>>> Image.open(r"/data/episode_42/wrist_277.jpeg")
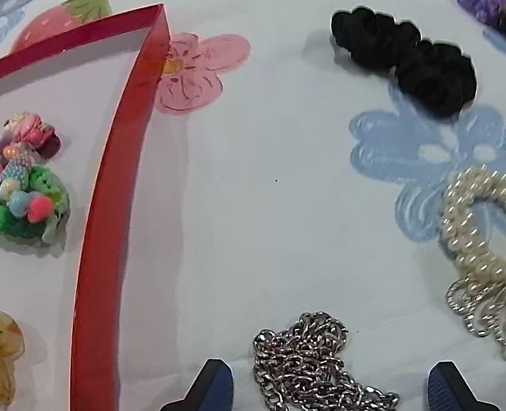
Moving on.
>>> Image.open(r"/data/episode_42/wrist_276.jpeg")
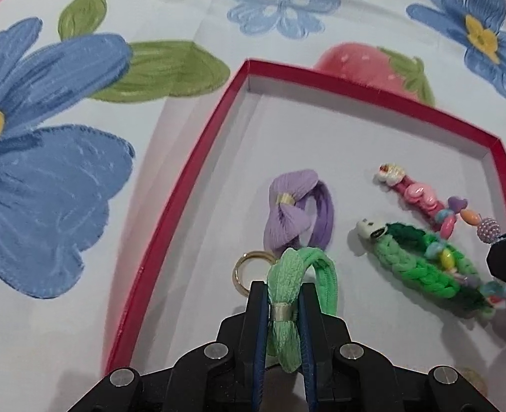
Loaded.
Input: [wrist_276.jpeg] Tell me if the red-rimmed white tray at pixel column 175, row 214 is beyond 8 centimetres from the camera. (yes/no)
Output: Yes.
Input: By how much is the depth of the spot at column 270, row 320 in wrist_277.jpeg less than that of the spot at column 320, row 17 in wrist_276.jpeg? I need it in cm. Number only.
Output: 13.0
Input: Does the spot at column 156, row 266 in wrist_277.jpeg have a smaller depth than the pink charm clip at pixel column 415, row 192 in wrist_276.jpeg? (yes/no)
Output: Yes.
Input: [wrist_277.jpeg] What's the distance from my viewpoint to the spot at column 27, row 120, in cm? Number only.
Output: 19.0
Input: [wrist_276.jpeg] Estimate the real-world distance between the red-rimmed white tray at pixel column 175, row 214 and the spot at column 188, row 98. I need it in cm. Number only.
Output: 9.3
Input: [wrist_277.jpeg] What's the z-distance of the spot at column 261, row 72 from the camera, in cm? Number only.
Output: 20.4
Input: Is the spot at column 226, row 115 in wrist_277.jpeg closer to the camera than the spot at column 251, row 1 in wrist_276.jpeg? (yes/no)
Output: Yes.
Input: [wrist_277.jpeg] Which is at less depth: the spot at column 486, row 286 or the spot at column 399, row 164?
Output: spot at column 486, row 286
